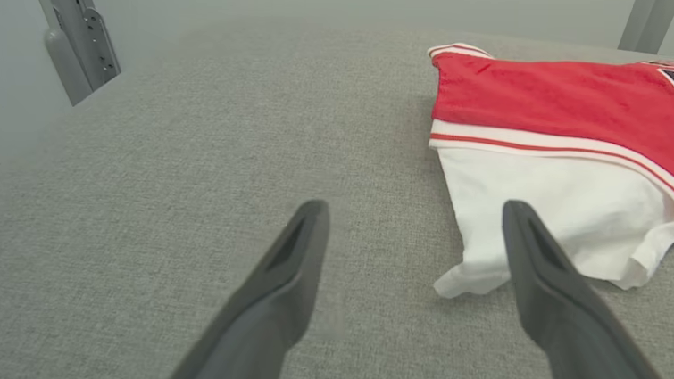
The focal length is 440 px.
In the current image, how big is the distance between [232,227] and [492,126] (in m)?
0.150

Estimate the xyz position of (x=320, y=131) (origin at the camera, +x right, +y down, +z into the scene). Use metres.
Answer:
(-0.011, -0.038, 0.294)

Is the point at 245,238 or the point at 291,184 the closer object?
the point at 245,238

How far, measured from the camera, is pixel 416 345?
18.3 centimetres

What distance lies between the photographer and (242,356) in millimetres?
70

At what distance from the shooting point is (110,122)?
1.073ft

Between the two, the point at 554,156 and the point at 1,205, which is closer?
the point at 554,156

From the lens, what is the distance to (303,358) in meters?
0.184

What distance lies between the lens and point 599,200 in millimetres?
194

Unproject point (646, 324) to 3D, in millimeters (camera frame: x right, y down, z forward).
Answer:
(140, 62, 179)

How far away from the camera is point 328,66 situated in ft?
1.223

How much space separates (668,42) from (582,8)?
171 mm

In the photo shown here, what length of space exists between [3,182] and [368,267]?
0.232 meters

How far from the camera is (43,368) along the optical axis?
7.48 inches

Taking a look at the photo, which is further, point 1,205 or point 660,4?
point 660,4

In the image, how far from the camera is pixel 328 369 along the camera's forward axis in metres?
0.180

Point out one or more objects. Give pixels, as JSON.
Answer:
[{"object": "white sleeve", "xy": [545, 213]}]

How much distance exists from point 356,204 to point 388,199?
18 mm
